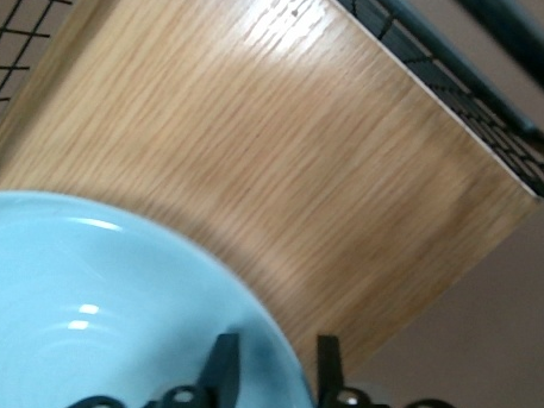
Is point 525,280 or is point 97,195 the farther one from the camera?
point 525,280

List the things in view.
Blue dish, wooden surface, black wire mesh, black gripper fingers

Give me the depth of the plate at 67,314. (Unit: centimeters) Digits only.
17.4

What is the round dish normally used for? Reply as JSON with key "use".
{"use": "serving or holding food"}

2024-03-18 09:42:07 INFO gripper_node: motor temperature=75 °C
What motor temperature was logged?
75 °C

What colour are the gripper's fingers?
Black

